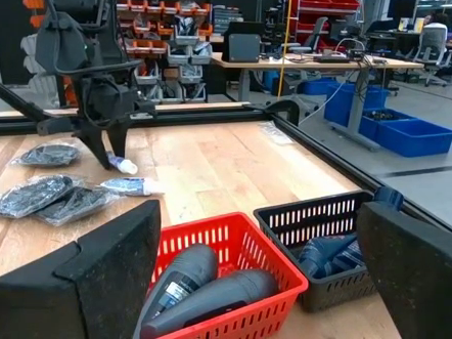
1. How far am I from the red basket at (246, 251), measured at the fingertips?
~22.1 centimeters
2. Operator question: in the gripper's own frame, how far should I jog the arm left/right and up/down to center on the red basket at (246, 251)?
right: 1.1 centimeters, down: 14.2 centimeters
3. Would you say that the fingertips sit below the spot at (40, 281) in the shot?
no
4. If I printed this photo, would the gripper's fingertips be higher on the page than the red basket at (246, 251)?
yes
